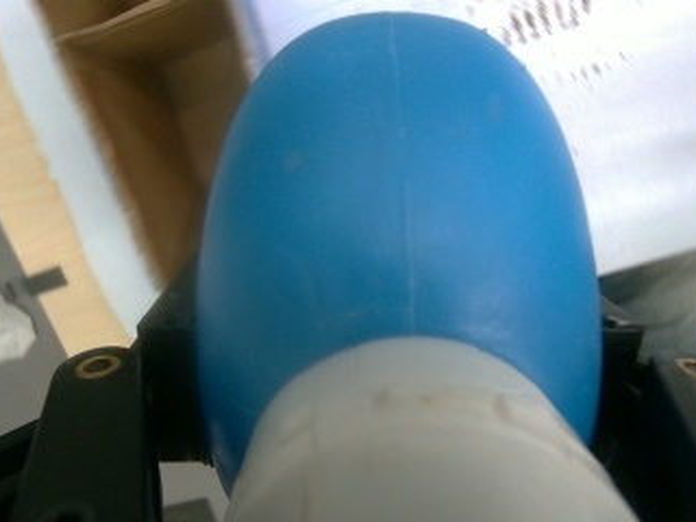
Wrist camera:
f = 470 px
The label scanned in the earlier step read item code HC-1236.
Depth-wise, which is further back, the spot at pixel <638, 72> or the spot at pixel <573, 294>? the spot at pixel <638, 72>
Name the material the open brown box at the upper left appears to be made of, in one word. Cardboard
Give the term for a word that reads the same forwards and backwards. A palindrome
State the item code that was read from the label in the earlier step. The item code read from the label was HC-1236.
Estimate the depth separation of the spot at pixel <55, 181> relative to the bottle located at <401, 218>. 14.1 inches
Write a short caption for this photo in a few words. Blue object held in a black gripper
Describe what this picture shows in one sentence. A close-up view from above shows a rounded blue object with a whitish cap-like end between black gripper parts, with an open brown box and a white printed surface behind it.
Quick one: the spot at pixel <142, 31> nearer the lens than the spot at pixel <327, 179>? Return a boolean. false
